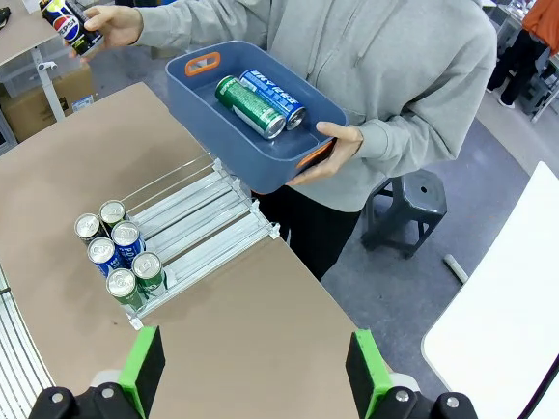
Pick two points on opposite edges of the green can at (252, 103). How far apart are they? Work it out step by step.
Real span ~ 5.0 cm
Edges: (241, 118), (259, 96)
Span in pixels = sqrt((259 - 241)**2 + (118 - 96)**2) = 28 px
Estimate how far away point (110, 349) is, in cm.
64.4
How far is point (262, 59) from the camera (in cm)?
60.1
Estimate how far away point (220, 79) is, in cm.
63.5
